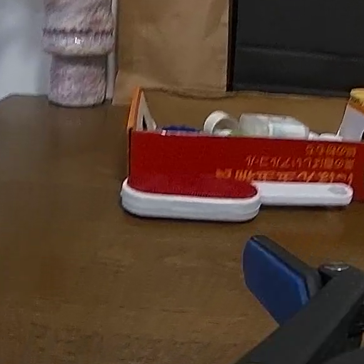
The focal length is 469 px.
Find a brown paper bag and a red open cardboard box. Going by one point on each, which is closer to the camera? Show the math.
Brown paper bag: pixel (173, 30), depth ≈ 83.0 cm
Red open cardboard box: pixel (270, 164), depth ≈ 45.6 cm
Compare the depths: 45.6 < 83.0
Closer to the camera: red open cardboard box
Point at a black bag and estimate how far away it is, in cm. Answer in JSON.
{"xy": [304, 17], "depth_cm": 74.3}
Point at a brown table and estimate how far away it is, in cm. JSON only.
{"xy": [20, 211], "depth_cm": 43.7}
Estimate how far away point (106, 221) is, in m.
0.426
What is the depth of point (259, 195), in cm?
42.4
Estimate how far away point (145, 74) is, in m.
0.859
